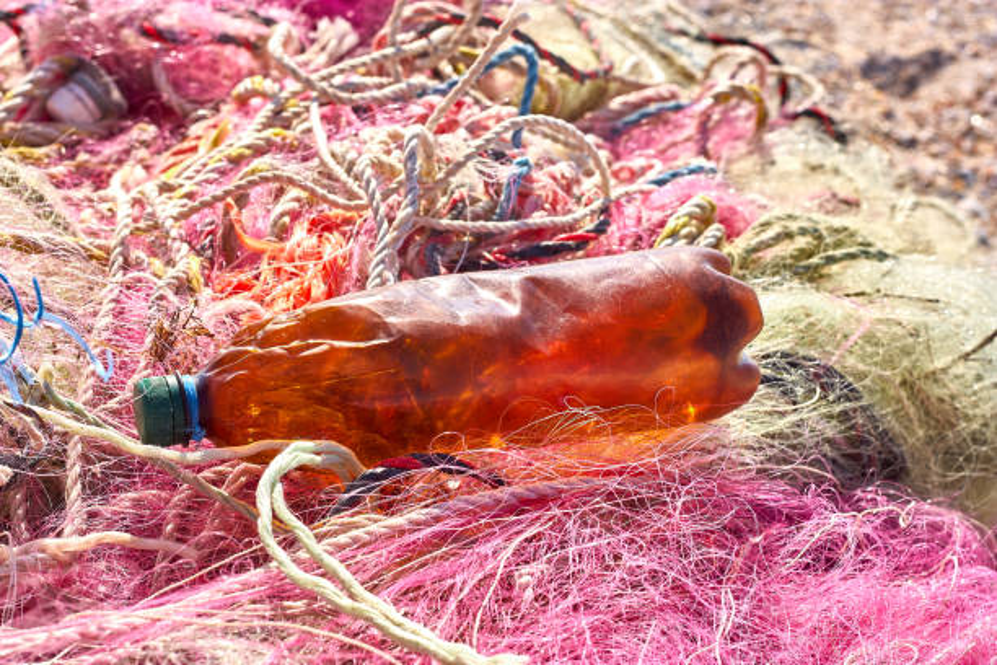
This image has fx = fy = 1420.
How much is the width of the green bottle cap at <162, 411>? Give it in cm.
2.8 centimetres
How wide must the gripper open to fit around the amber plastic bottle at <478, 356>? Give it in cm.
6.9 centimetres
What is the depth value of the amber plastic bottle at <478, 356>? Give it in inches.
24.4 inches
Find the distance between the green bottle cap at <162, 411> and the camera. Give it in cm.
57.7 centimetres
